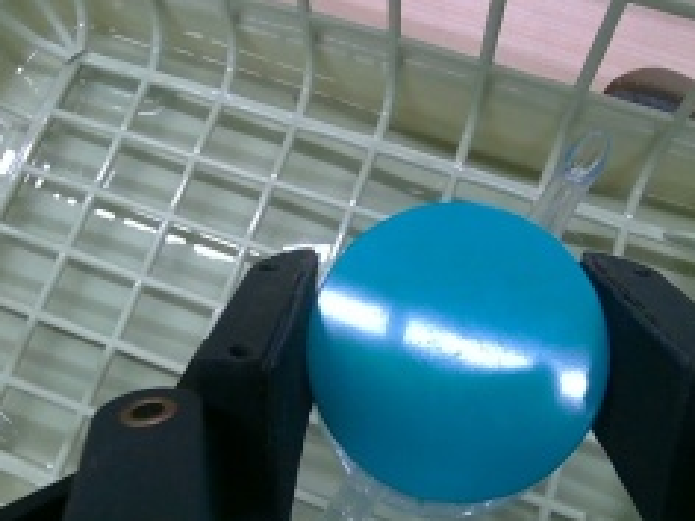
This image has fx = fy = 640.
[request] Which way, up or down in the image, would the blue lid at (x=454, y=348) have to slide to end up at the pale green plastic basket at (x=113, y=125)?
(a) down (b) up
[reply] (b) up
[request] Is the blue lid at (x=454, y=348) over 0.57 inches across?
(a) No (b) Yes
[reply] (b) Yes
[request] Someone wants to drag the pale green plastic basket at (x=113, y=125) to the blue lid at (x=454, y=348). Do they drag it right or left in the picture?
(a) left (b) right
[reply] (b) right
